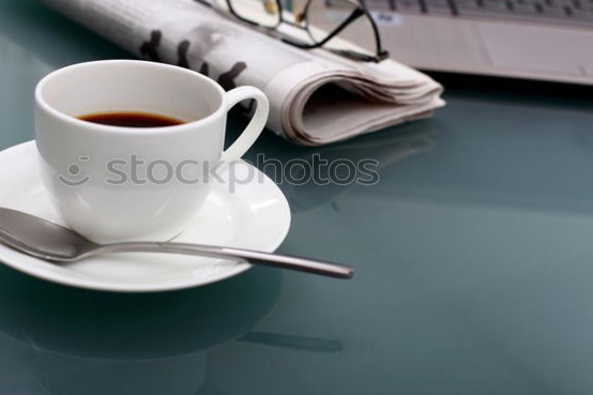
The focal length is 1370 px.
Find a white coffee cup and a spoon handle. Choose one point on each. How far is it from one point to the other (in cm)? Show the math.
White coffee cup: pixel (134, 156), depth ≈ 57.7 cm
Spoon handle: pixel (232, 255), depth ≈ 58.2 cm
Offset across the image ≈ 5.9 cm
Depth offset = 58.2 - 57.7 = 0.5 cm
Straight-line distance = √(offset across the image² + depth offset²) = √(5.9² + 0.5²) = 5.9 cm
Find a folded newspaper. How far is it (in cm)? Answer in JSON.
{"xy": [210, 38], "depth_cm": 76.1}
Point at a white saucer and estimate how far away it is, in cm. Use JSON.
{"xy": [127, 272], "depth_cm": 59.4}
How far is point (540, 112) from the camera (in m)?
0.795
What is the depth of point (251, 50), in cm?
74.2
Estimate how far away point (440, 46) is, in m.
0.827
